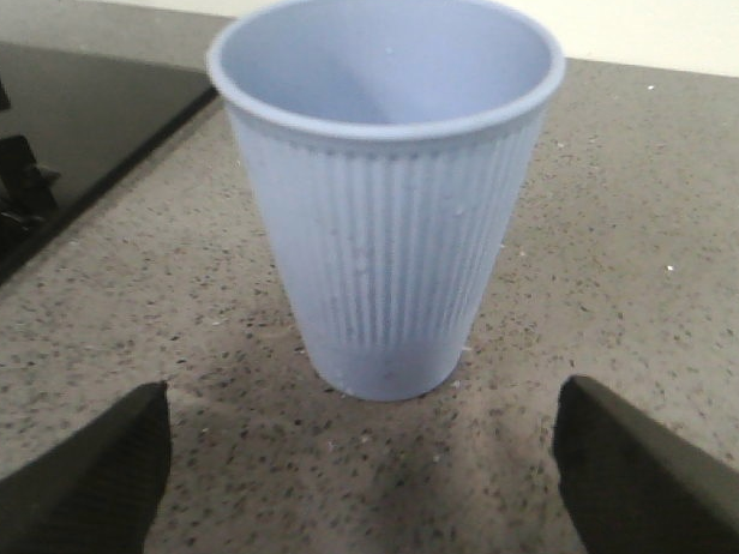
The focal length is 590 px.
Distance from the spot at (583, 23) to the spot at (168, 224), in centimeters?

28.5 centimeters

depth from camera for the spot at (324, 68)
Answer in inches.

6.3 inches

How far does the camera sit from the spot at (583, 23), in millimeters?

371 millimeters

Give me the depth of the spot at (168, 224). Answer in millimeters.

262 millimeters

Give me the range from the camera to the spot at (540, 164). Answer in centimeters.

29.5 centimeters

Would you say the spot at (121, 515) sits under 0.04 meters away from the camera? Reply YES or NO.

NO

